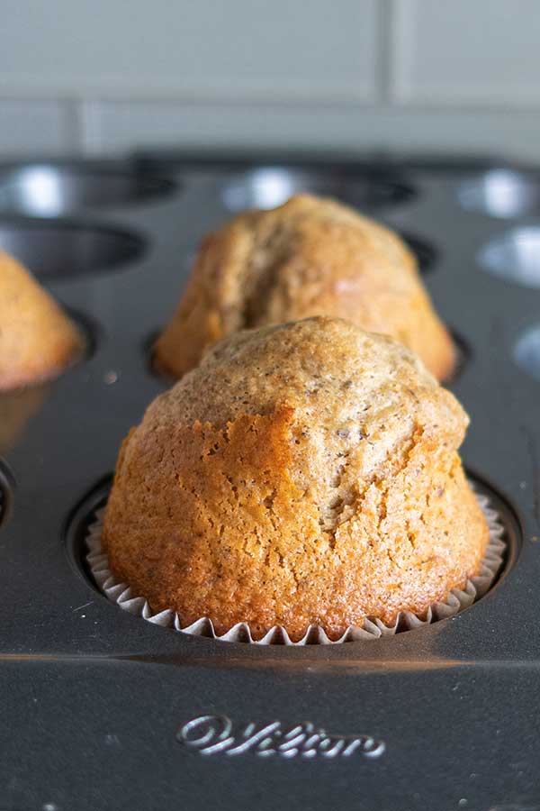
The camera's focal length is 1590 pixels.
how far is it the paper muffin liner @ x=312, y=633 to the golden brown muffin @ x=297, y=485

approx. 2.5 centimetres

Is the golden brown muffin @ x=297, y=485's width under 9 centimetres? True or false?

true

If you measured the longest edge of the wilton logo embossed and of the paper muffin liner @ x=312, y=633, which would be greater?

the paper muffin liner

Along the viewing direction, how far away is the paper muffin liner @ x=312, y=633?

approx. 26.1 centimetres

